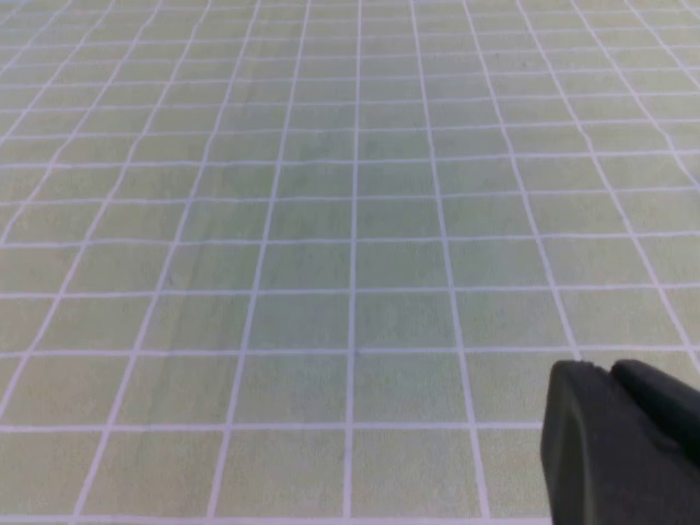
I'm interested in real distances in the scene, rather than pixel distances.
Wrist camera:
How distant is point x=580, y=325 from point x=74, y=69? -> The segment joining point x=74, y=69 and point x=580, y=325 has a length of 45.7 cm.
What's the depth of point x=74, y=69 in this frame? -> Measured from the camera, point x=74, y=69 is 55.5 cm away.
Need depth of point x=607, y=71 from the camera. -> The distance between the lens and point x=607, y=71 is 50.7 cm.
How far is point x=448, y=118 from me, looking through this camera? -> Judging by eye, point x=448, y=118 is 46.9 cm from the camera.
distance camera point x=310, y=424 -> The range from the camera to point x=310, y=424 is 27.9 cm.
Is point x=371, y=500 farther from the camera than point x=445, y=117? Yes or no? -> No
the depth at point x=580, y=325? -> From where the picture was taken, point x=580, y=325 is about 31.5 cm away.
